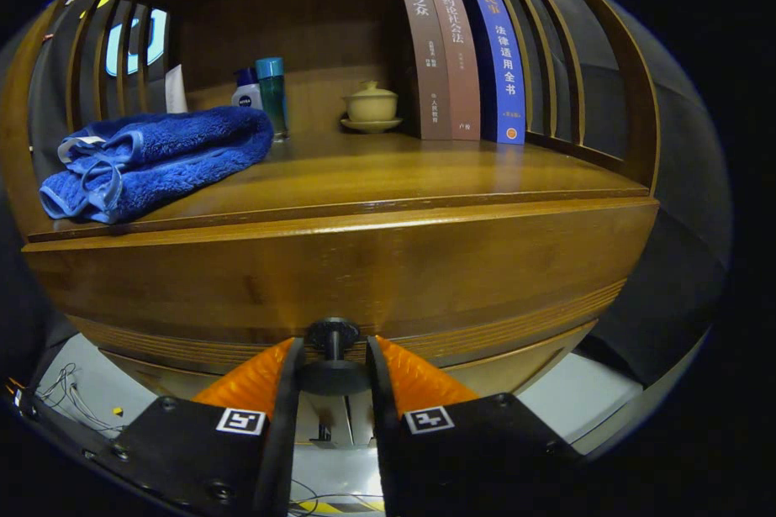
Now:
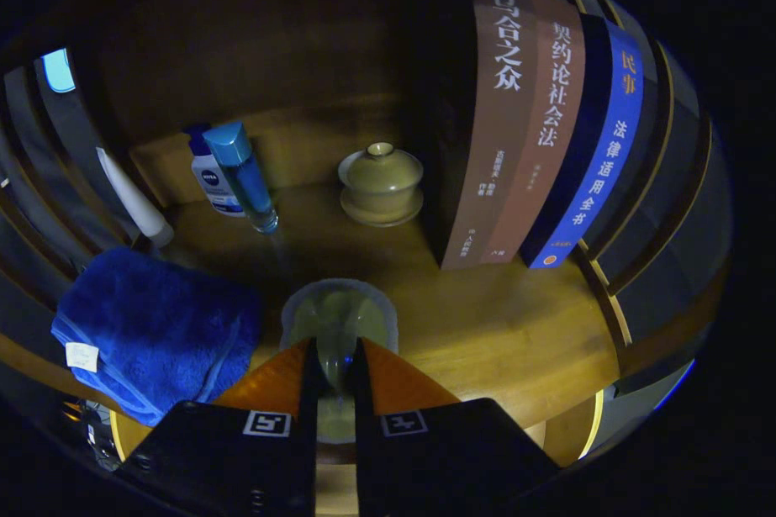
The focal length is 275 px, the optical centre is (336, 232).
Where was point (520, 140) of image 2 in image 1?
[441, 38]
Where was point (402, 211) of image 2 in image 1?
[386, 113]
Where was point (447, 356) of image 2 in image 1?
[438, 153]
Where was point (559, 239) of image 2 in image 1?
[506, 108]
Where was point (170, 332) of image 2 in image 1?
[198, 114]
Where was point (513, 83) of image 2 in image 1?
[425, 12]
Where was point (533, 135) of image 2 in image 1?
[448, 36]
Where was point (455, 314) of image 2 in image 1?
[438, 146]
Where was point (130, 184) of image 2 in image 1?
[183, 100]
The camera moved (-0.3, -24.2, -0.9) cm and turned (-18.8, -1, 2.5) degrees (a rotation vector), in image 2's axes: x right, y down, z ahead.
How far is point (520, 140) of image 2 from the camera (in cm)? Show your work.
Match in image 1: (441, 38)
Lens distortion: too large to triangulate
Depth by eye ≈ 12.7 cm
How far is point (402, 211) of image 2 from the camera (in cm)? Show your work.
Match in image 1: (386, 113)
Lens distortion: too large to triangulate
Depth by eye ≈ 25.2 cm
